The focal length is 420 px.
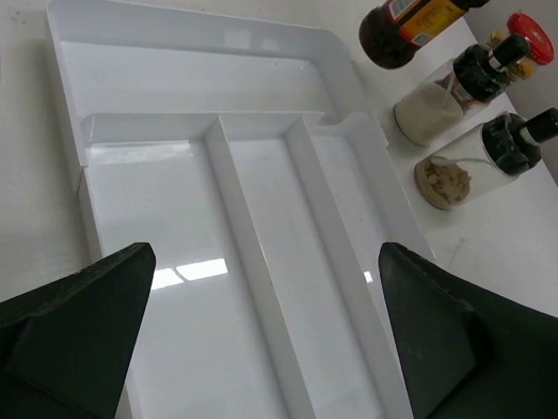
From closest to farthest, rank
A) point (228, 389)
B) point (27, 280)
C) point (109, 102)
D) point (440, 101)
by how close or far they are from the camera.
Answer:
1. point (27, 280)
2. point (228, 389)
3. point (109, 102)
4. point (440, 101)

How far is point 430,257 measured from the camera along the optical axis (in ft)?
1.195

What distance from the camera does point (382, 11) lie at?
15.69 inches

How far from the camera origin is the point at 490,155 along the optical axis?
0.391 m

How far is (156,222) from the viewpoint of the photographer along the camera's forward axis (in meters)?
0.291

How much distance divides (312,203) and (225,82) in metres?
0.135

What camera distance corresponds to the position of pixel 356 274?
0.329m

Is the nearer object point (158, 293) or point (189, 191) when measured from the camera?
point (158, 293)

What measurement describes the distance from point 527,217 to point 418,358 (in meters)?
0.527

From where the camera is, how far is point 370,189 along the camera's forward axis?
16.02 inches

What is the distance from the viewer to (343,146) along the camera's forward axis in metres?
0.414

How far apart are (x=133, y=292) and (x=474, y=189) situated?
0.390 m

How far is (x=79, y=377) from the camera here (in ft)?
0.314

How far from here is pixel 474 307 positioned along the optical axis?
0.086 meters

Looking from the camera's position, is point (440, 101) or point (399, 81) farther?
point (399, 81)

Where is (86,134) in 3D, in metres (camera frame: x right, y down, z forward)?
(-0.126, -0.049, 0.271)

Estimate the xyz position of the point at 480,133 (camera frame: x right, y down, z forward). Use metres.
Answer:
(0.196, -0.074, 0.400)

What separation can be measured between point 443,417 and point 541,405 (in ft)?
0.128

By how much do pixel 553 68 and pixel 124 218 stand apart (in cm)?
71.2

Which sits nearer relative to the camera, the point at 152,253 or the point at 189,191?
the point at 152,253

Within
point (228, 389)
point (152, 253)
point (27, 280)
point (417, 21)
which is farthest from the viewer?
point (417, 21)

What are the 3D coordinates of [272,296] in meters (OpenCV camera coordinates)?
(-0.004, 0.059, 0.284)

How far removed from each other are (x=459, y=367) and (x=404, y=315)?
0.037 m
